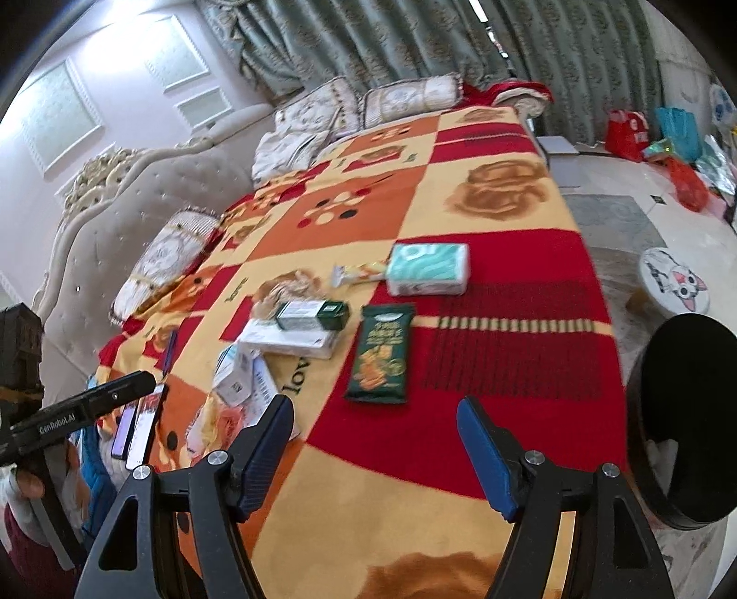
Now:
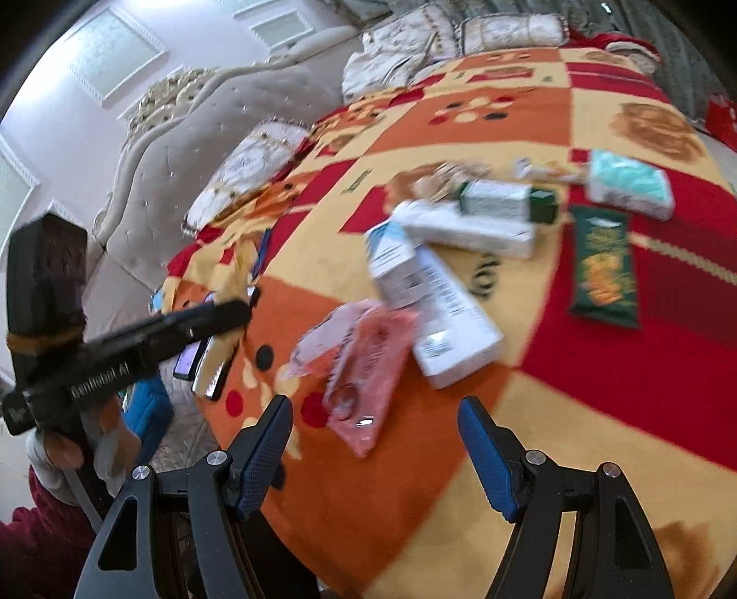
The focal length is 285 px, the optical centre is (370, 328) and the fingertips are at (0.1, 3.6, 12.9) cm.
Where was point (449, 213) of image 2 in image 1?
[275, 329]
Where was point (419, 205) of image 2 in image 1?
[258, 323]
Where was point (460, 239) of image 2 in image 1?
[281, 349]
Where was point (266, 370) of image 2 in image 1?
[173, 450]
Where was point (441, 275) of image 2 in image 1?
[265, 379]
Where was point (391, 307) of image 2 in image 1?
[230, 405]
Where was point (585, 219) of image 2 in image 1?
[373, 317]
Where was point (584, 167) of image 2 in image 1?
[387, 264]
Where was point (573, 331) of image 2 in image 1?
[348, 412]
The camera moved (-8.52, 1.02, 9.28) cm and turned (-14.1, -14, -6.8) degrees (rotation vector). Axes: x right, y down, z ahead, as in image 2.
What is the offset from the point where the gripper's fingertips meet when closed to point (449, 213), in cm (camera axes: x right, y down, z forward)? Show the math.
In image 1: (275, 329)
Lens distortion: too large to triangulate
Estimated depth ≈ 20.3 cm
Right of the camera ≈ 6.1 cm
Down from the camera ≈ -8.9 cm
From the fingertips = (right, down, depth) − fingertips = (6.1, -8.9, 20.3) − (0.1, 3.6, 12.9) = (6.0, -12.5, 7.4) cm
Between the fingers? no
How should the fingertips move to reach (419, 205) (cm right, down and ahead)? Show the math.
In image 1: (258, 323)
Lens distortion: too large to triangulate
Estimated depth ≈ 22.2 cm
Right of the camera ≈ 4.1 cm
Down from the camera ≈ -10.3 cm
From the fingertips = (right, down, depth) − fingertips = (4.1, -10.3, 22.2) − (0.1, 3.6, 12.9) = (4.0, -13.9, 9.3) cm
Between the fingers? no
